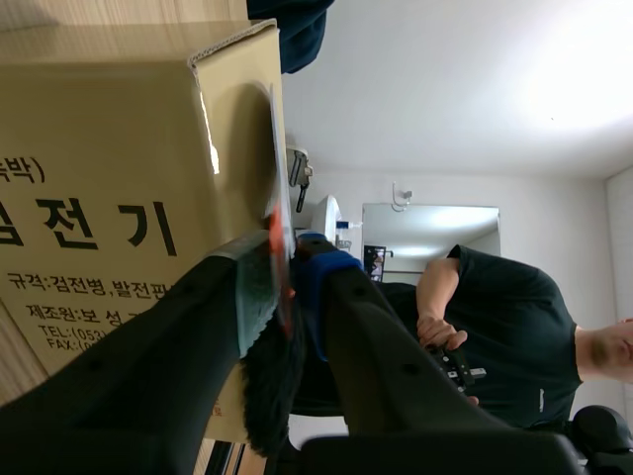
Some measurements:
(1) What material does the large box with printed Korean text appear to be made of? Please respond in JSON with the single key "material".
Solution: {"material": "cardboard"}
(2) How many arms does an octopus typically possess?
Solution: An octopus typically possesses eight arms.
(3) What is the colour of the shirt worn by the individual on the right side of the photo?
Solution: Black or very dark
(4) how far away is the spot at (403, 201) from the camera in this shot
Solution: 2.504 metres
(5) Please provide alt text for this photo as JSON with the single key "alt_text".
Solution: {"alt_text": "A sideways view past dark gripper fingers, showing a surface with printed Korean text on the left and a person in a dark top holding a device in a white-walled room on the right."}
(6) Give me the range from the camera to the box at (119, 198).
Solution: 0.118 metres
